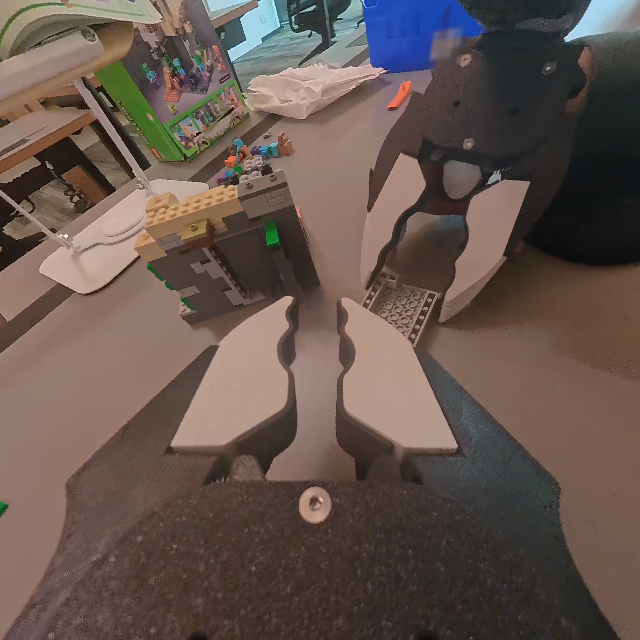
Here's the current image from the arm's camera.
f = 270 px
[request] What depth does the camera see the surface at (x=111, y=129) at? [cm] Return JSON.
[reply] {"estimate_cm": 34.8}
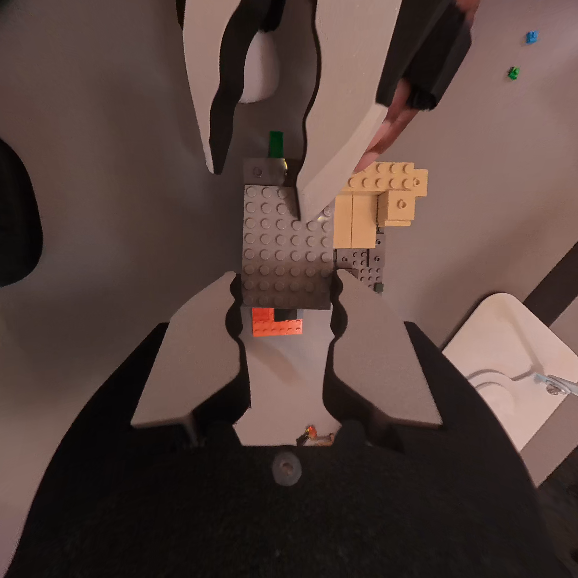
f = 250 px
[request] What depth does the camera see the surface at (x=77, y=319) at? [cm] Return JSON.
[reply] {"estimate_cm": 22.3}
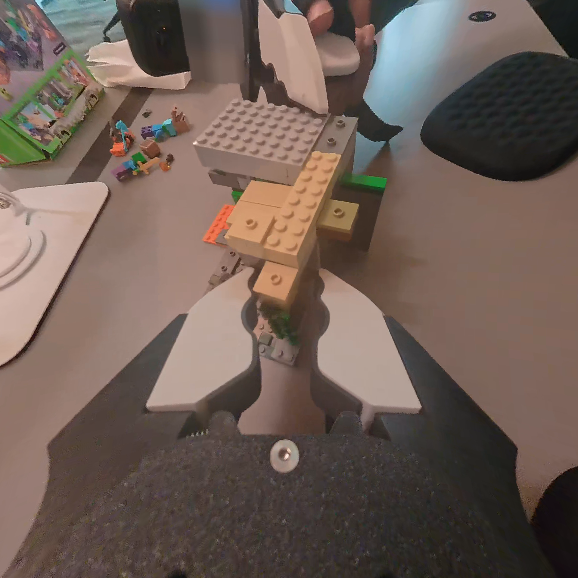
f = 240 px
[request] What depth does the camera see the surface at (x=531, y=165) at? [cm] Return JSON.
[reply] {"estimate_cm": 20.7}
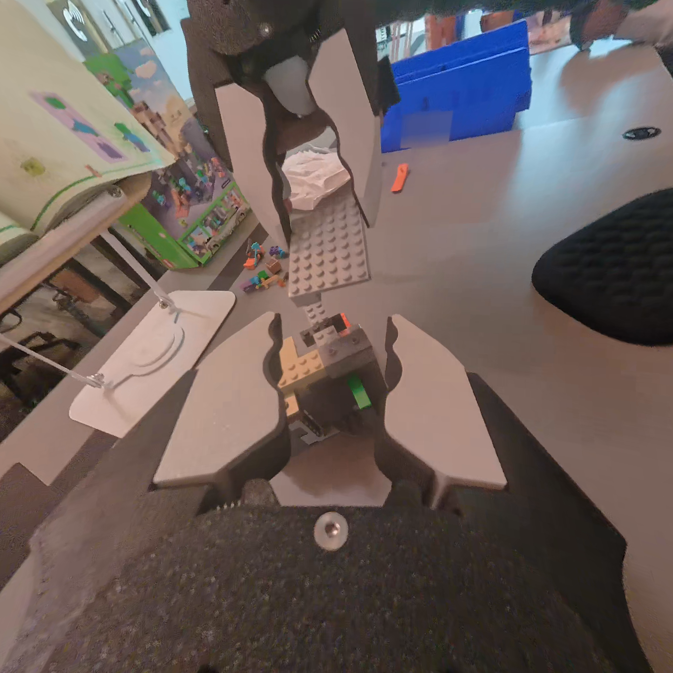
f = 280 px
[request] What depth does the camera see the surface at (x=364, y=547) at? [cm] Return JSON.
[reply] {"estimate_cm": 4.7}
